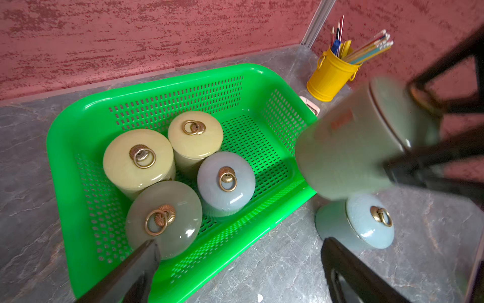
Counting items across the picture from one side, which side, right or left, should you count from for the cream canister near (138, 157) to be counted before the pale blue canister near (226, 178)?
[A] right [B] left
B
After a left-right flip of the picture, where would the pale blue canister near (226, 178) sit relative to the cream canister near (138, 157): right or left?
[A] right [B] left
B
